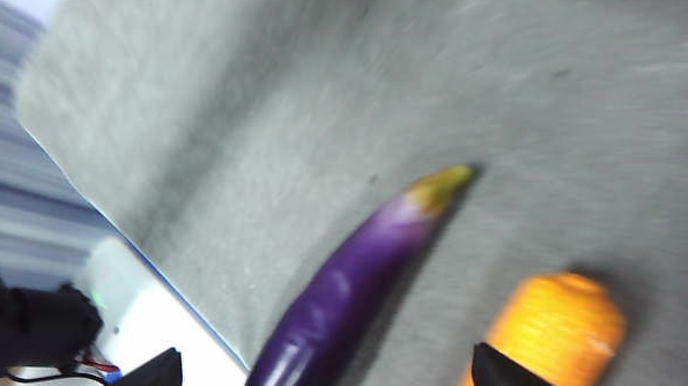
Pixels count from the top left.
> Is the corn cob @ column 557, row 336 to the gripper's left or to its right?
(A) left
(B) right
(B) right
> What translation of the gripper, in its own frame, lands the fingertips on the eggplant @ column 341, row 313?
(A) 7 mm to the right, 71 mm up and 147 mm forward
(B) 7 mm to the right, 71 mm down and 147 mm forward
(B) 7 mm to the right, 71 mm down and 147 mm forward
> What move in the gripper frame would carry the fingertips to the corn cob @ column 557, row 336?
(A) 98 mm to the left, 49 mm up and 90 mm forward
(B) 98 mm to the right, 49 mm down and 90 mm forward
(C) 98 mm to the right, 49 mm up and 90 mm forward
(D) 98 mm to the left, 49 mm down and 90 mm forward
(B) 98 mm to the right, 49 mm down and 90 mm forward
